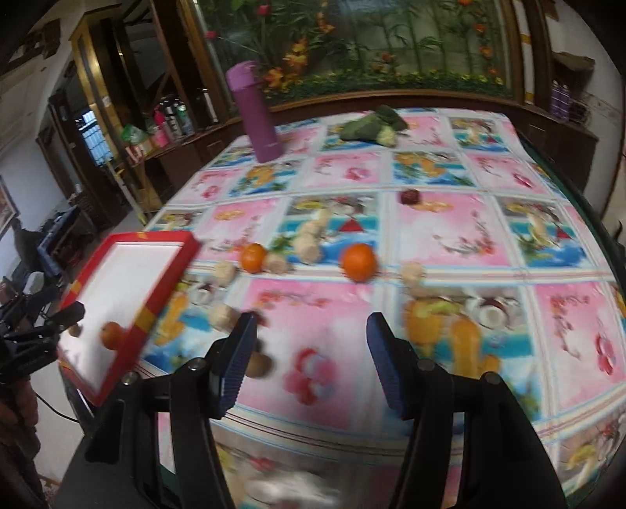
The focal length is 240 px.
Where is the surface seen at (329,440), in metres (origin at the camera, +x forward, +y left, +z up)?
(0.126, -0.013, -0.120)

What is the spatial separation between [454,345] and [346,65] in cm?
138.9

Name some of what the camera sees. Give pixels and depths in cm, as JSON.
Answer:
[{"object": "brown fruit", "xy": [259, 364], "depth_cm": 16.2}, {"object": "dark red fruit", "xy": [409, 195], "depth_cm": 26.5}]

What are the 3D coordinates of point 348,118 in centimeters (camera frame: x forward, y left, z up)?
(51.0, -9.3, 34.0)

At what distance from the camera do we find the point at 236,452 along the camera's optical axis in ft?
0.416

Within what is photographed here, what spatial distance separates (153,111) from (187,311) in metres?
2.188

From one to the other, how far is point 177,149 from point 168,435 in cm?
170.0

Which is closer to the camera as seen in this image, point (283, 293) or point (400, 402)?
point (400, 402)

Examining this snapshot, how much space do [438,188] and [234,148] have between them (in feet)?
1.809

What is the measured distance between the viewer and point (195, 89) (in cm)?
122.9

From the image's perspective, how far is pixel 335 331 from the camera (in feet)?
0.611

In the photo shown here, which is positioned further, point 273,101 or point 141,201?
point 141,201

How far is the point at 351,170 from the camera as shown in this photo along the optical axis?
1.203 feet

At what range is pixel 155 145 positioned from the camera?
1.520 m

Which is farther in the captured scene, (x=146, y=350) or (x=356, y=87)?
(x=356, y=87)

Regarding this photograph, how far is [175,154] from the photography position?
138.0 cm

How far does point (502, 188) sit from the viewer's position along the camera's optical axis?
0.848 ft

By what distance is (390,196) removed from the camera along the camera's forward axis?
0.967ft
